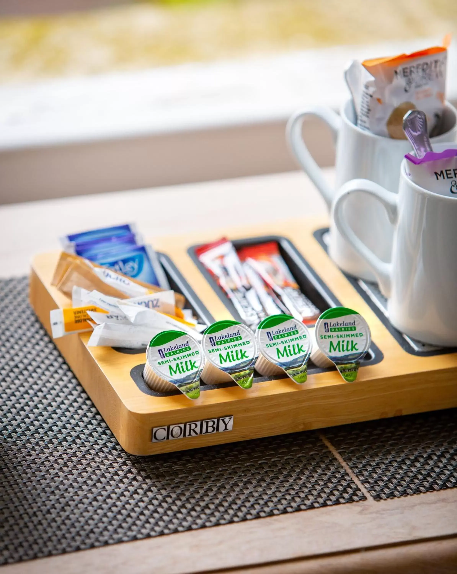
Question: How far does the camera sit from the mug handle at [351, 235]?
Answer: 0.75 meters

Question: Of the green milk pod lid at [343, 339] and pixel [201, 192], which sits deeper in the scene?
Answer: pixel [201, 192]

Question: Which of pixel [251, 281] and pixel [435, 223] is the camera farther from?
Answer: pixel [251, 281]

Question: The blue tea packet at [133, 263] to pixel [201, 192], how far?
Answer: 0.24 meters

Question: Determine whether the blue tea packet at [133, 263] is located at a distance greater than 2 meters from the camera.
Answer: no

Question: Looking at this photo, what's the depth of pixel [217, 466]?
Answer: 0.68 meters

